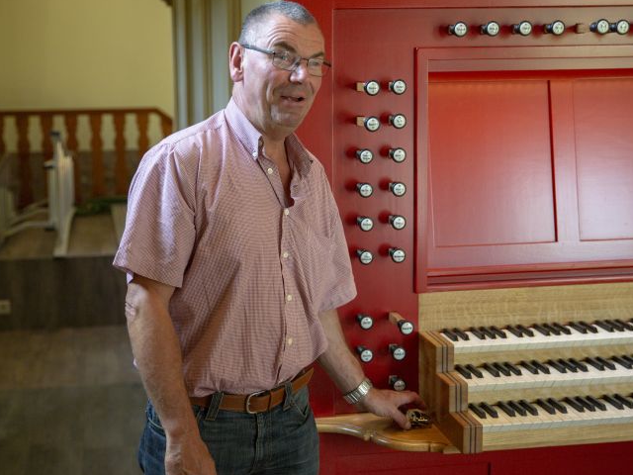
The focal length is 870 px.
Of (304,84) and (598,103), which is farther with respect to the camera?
(598,103)

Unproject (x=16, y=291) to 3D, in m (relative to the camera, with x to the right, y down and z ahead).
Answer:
(-2.12, 0.38, 6.09)

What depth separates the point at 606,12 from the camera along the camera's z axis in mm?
2643

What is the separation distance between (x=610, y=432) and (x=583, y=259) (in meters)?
0.58

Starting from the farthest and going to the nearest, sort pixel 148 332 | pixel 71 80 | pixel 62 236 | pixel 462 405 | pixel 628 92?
pixel 71 80, pixel 62 236, pixel 628 92, pixel 462 405, pixel 148 332

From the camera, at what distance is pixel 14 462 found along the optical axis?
3874mm

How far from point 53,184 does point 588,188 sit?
16.5ft

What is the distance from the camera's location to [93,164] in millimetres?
9305

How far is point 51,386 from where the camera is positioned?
4.91 metres

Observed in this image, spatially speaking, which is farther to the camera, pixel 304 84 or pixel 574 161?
pixel 574 161

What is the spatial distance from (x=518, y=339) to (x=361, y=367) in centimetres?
46

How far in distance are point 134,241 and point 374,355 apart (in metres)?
1.13

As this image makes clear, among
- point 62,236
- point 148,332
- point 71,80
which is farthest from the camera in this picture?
point 71,80

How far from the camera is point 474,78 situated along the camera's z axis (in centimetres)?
271

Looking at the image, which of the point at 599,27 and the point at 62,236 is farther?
the point at 62,236

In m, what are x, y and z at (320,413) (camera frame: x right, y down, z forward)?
(0.01, 0.53, 2.62)

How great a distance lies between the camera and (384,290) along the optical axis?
8.60 ft

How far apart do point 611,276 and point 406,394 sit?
30.7 inches

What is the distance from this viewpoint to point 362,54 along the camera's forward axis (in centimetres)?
251

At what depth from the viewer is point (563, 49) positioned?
103 inches

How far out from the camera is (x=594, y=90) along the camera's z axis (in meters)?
2.80

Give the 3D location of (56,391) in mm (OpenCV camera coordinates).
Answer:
(-1451, 860, 4830)

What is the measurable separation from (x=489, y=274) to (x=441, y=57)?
2.20ft
